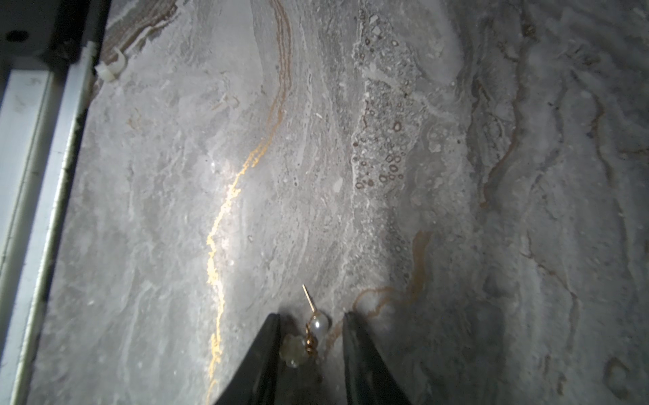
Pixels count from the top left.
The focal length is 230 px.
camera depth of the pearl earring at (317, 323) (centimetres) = 9.9
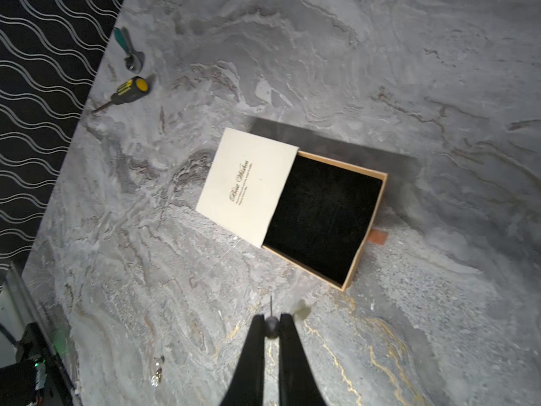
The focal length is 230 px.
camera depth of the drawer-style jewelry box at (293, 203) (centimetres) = 20.9
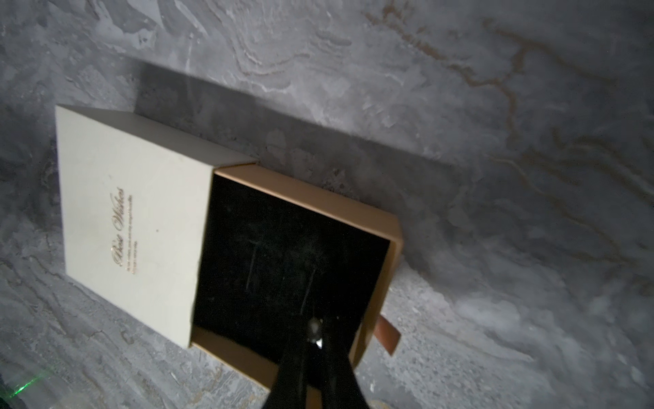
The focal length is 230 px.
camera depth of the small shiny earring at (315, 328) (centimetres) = 8.5
